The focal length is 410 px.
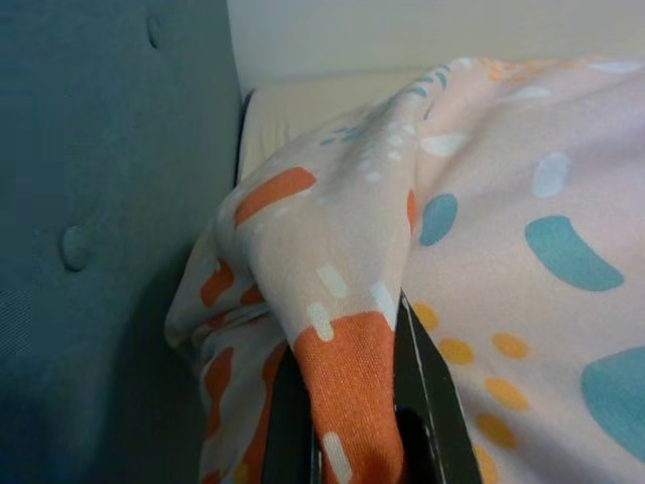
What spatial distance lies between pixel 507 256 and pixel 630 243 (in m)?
0.033

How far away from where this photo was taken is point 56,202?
198 mm

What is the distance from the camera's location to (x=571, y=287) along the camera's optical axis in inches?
3.97

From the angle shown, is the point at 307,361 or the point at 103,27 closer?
the point at 307,361

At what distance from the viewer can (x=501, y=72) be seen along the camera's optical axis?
0.178 meters

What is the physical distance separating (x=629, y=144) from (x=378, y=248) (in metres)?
0.105

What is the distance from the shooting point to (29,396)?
0.174 meters

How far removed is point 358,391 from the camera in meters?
0.066

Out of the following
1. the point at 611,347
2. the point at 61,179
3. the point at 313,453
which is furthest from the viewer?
the point at 61,179

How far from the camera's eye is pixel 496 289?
10.4cm

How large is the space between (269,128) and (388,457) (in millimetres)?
756

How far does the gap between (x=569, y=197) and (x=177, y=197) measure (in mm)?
320

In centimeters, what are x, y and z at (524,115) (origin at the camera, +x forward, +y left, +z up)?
(14.4, -7.0, 4.4)

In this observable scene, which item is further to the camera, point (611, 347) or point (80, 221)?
point (80, 221)

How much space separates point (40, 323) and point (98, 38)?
17.1 cm

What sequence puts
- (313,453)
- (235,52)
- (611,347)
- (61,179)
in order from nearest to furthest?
1. (313,453)
2. (611,347)
3. (61,179)
4. (235,52)

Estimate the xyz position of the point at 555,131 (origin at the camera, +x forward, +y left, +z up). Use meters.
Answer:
(0.135, -0.076, 0.036)

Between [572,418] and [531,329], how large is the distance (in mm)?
21

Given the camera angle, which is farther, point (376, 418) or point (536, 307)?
point (536, 307)

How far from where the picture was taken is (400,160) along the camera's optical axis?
0.356 ft

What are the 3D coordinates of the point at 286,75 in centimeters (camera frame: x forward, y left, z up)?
(83.9, 7.9, 34.0)

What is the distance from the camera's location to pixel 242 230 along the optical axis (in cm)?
10.6

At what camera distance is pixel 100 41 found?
249 mm
